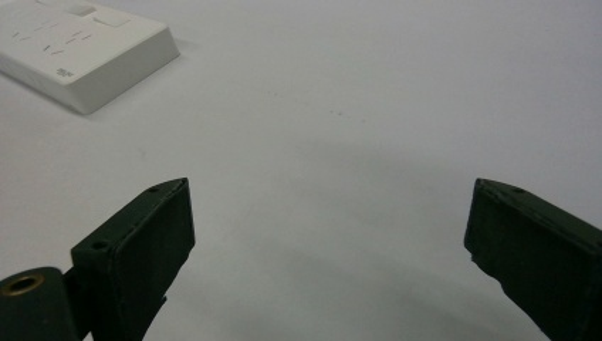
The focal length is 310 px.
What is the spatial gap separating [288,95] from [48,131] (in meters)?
0.156

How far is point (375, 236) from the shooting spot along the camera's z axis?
0.134m

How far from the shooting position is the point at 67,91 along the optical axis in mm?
191

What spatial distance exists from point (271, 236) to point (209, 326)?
0.042 metres

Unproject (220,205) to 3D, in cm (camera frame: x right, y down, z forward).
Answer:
(-3.9, 1.7, 15.1)

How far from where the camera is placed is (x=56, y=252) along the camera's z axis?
14.0 centimetres

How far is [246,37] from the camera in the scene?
0.260m

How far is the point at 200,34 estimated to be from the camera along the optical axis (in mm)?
268

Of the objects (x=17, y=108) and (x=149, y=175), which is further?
(x=17, y=108)

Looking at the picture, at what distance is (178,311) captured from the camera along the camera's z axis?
11.9 cm

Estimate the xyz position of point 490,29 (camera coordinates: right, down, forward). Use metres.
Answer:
(0.151, -0.112, 0.244)

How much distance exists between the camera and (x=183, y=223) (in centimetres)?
8.7

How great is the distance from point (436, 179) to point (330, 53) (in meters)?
0.133

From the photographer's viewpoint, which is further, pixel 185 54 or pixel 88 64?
pixel 185 54

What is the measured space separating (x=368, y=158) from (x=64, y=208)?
0.519ft

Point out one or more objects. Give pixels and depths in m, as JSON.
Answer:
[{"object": "strip", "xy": [85, 54], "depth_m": 0.207}]

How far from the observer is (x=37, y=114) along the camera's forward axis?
209 millimetres

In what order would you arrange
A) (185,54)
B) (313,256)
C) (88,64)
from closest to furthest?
(313,256), (88,64), (185,54)
